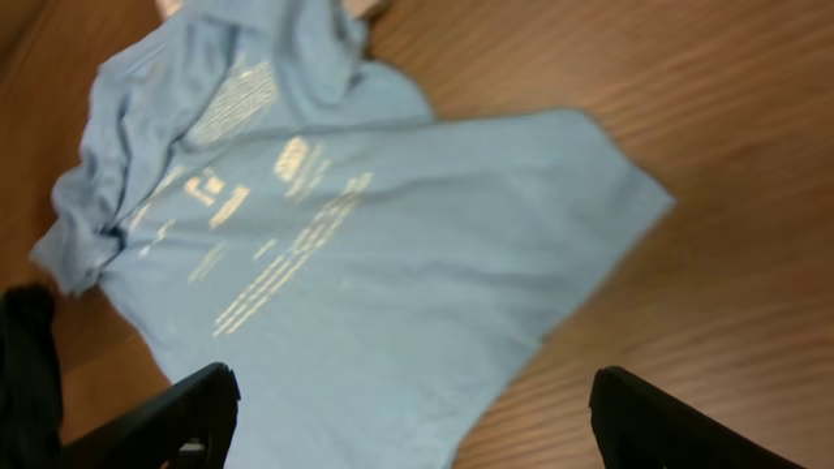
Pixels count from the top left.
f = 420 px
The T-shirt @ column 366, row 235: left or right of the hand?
Left
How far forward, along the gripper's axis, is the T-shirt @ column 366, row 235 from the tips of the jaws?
9.9 in
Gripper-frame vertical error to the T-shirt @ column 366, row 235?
Down by 3.1 in
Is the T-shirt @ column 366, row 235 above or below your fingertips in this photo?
Above
